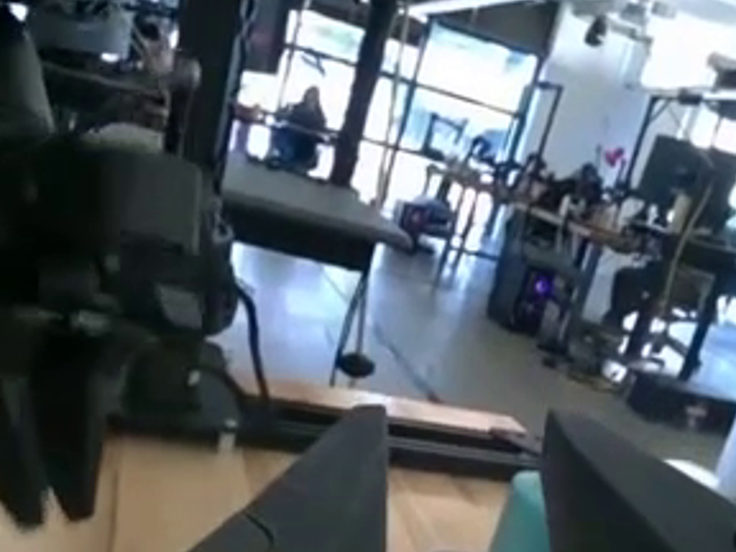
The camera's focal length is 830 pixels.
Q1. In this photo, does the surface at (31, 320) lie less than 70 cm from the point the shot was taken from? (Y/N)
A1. Y.

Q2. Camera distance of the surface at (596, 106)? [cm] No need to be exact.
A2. 525 cm.

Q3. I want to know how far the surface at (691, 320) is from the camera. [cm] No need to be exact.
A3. 460 cm.

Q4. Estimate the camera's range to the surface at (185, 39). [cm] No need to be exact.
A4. 59 cm.

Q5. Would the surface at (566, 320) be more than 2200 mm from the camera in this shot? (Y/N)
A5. Y.

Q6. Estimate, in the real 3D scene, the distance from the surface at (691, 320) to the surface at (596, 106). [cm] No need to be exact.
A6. 152 cm.

